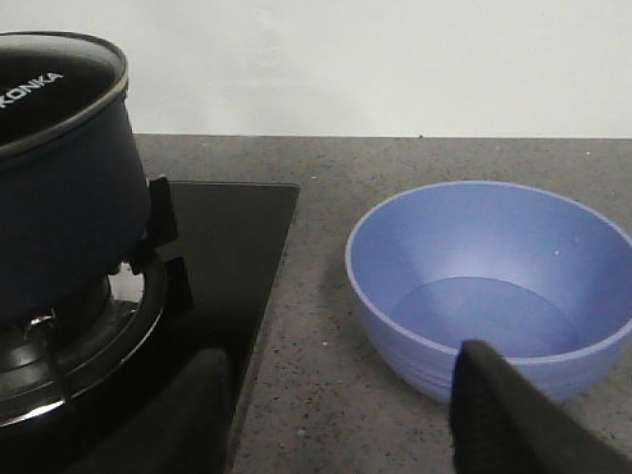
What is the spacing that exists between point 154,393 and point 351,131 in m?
0.348

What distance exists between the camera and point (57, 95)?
0.291 meters

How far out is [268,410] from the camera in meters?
0.340

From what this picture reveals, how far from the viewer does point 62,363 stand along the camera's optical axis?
1.169 ft

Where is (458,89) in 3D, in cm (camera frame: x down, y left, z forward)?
(-13.9, -13.4, 58.2)

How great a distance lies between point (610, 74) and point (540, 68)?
65 mm

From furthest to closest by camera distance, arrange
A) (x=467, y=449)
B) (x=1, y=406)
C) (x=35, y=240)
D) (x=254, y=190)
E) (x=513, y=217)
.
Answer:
(x=254, y=190) > (x=513, y=217) > (x=1, y=406) > (x=35, y=240) > (x=467, y=449)

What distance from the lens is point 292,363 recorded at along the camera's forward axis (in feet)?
1.205

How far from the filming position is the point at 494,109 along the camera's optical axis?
1.942 feet

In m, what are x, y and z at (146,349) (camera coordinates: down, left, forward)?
(0.065, 0.099, 0.375)

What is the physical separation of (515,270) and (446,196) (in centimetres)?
6.3

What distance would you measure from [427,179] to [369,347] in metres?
0.204

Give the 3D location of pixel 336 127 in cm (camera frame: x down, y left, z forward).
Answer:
(-10.7, -2.0, 61.1)

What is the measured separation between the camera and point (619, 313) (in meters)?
0.299

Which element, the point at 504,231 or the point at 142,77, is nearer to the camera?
the point at 504,231

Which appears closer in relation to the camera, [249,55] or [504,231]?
[504,231]

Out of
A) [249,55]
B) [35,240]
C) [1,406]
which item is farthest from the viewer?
[249,55]

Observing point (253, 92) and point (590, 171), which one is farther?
point (253, 92)

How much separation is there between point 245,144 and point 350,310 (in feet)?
0.841

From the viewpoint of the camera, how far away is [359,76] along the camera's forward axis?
1.899 ft

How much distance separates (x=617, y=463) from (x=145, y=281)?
0.367 meters

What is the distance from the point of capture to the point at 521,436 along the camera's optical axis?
81 millimetres

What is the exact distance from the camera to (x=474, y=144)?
0.578 metres
